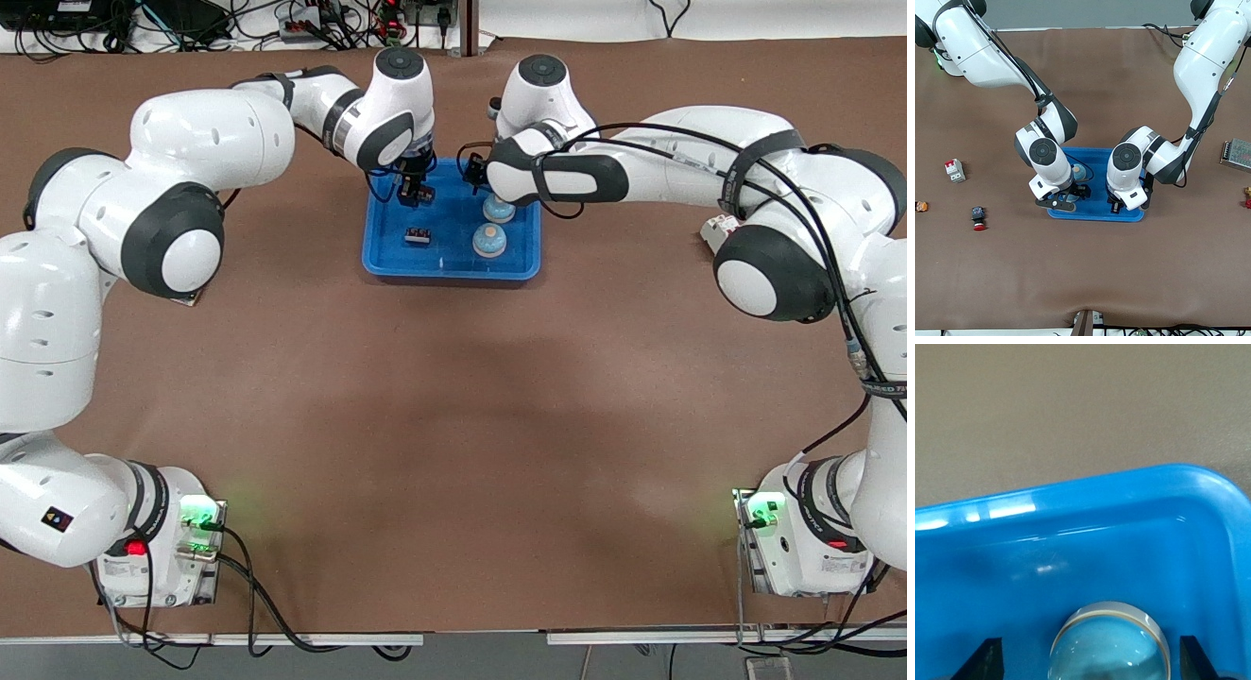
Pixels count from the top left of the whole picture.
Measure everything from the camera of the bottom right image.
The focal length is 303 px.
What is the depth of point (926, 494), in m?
0.18
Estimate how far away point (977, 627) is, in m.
0.18
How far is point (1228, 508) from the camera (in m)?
0.12
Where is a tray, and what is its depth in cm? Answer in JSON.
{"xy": [1234, 523], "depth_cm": 12.5}
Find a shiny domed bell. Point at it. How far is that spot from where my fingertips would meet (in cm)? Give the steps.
Where the fingertips would meet: at (1090, 642), depth: about 16.4 cm
Shiny domed bell: at (1107, 663), depth: about 13.4 cm
Ahead = object depth - fingertip depth = 13.4 - 16.4 = -3.0 cm
Right of the fingertips: about 0.9 cm
Down from the fingertips: about -0.1 cm
Distance = sqrt(ahead^2 + right^2 + down^2) = sqrt((-3.0)^2 + 0.9^2 + (-0.1)^2) = 3.1 cm
